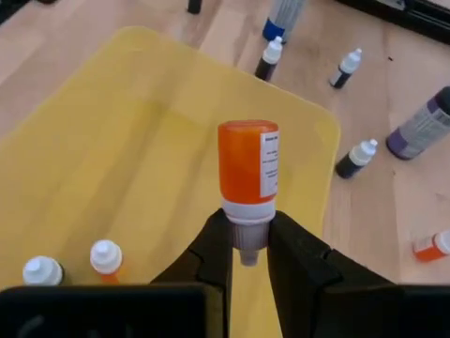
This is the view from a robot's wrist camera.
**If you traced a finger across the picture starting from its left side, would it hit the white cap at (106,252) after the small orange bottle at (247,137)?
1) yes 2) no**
2) no

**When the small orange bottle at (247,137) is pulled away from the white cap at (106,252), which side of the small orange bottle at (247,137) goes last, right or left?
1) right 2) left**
2) left

